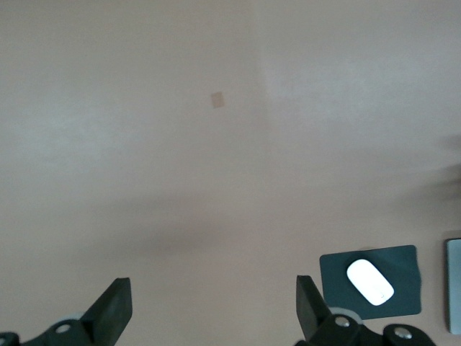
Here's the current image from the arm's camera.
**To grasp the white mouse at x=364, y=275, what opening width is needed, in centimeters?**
Approximately 6.1 centimeters.

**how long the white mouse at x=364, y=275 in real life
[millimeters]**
Approximately 108 millimeters.

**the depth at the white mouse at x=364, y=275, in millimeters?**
Approximately 584 millimeters.

